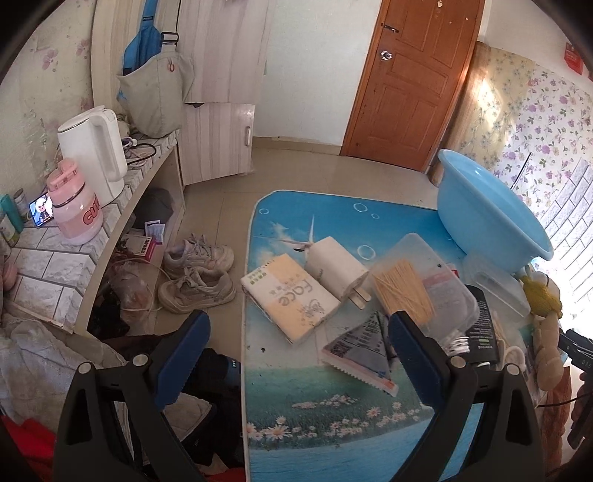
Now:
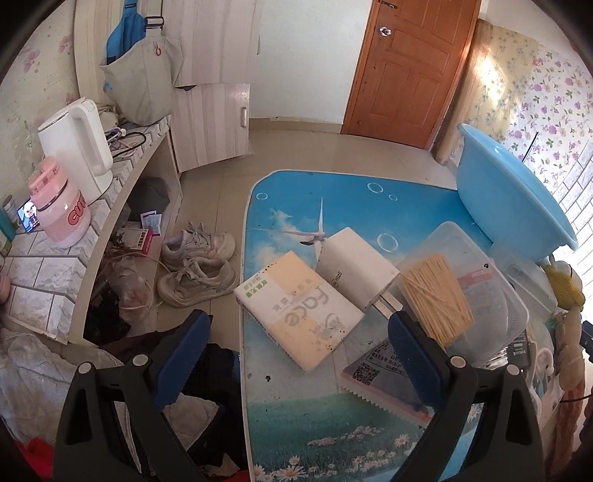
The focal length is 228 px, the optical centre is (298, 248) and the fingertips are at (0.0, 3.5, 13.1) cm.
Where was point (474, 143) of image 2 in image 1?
[447, 167]
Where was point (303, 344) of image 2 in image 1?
[291, 320]
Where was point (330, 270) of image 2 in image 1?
[315, 268]
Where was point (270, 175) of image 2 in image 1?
[270, 194]
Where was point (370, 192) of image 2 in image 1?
[355, 211]
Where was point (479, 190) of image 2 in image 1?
[454, 208]
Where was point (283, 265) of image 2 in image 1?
[279, 262]
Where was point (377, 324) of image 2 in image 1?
[353, 314]
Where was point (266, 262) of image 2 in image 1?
[266, 260]
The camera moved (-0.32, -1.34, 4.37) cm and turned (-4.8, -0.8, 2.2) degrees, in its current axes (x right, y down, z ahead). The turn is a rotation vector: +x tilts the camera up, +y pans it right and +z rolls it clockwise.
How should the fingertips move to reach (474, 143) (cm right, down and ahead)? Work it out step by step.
Same point in image 1: (447, 167)
Lens distortion: too large to triangulate
Depth by eye ≈ 17.8 cm
Right of the camera ≈ 19.7 cm
Down from the camera ≈ -11.7 cm
Offset = (right, down, depth) − fingertips = (19.7, -11.7, 17.8) − (0.0, 3.5, 13.1) = (19.7, -15.2, 4.7) cm
Would the fingertips close on that exact spot? no
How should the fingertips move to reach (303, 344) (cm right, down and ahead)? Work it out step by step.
Same point in image 1: (291, 320)
Lens distortion: too large to triangulate
Depth by eye ≈ 11.0 cm
Right of the camera ≈ 0.3 cm
Down from the camera ≈ 5.0 cm
Offset = (right, down, depth) − fingertips = (0.3, 5.0, 11.0) − (0.0, 3.5, 13.1) = (0.3, 1.5, -2.1) cm
Would the fingertips close on that exact spot? yes
